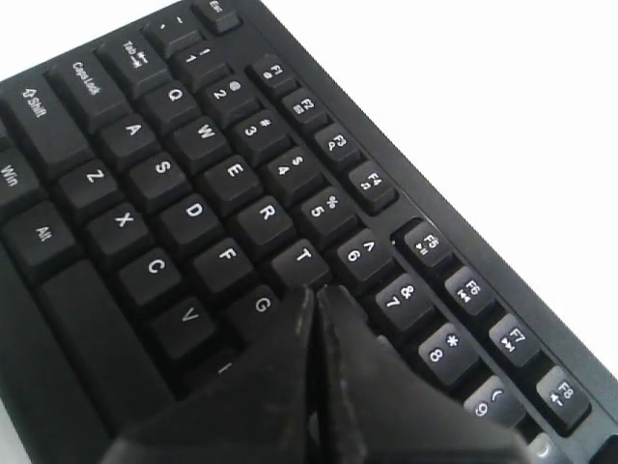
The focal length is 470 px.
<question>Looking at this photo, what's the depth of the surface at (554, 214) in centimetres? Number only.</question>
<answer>19</answer>
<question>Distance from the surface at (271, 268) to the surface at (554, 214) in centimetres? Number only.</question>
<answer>12</answer>
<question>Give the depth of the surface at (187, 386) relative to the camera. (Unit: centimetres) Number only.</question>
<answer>13</answer>
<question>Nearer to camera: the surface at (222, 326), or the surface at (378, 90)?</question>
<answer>surface at (222, 326)</answer>
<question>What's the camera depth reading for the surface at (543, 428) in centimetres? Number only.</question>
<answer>13</answer>
